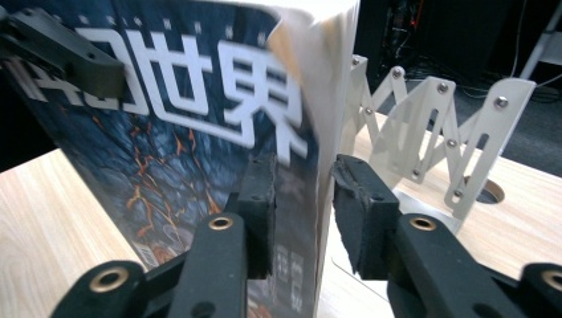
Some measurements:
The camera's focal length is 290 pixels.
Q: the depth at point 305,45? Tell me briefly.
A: The range from the camera to point 305,45 is 0.078 meters.
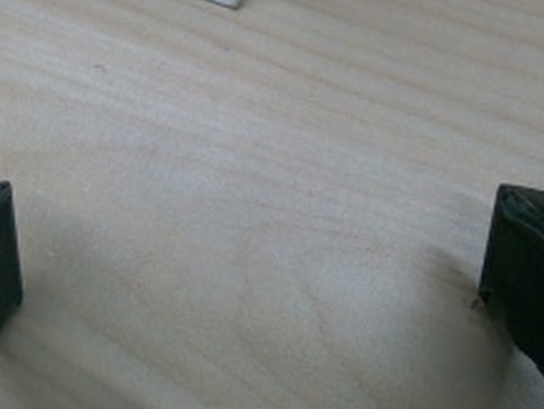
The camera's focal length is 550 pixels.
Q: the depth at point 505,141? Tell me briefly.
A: The range from the camera to point 505,141 is 0.125 meters.
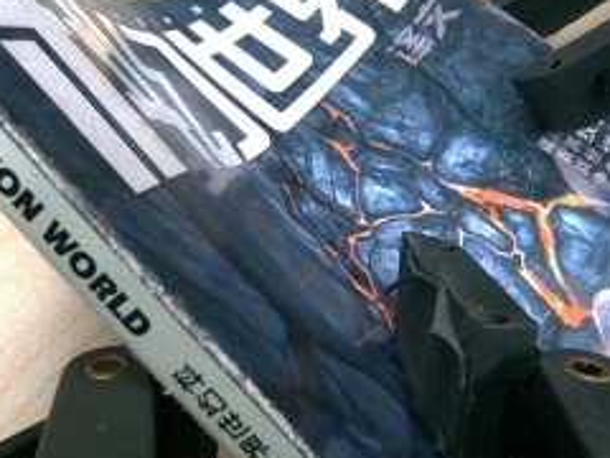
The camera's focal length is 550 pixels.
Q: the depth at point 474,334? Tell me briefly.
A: The range from the camera to point 474,334 is 0.074 meters.
